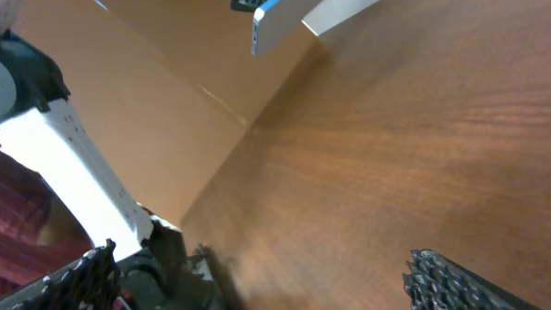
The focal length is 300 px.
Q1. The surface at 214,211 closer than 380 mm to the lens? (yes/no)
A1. No.

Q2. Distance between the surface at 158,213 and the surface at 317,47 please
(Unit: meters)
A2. 0.74 m.

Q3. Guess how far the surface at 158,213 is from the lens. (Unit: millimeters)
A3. 938 mm.

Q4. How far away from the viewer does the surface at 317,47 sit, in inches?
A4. 39 in.

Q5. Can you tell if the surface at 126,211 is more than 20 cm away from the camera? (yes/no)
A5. Yes.

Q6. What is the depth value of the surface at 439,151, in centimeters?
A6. 31 cm.

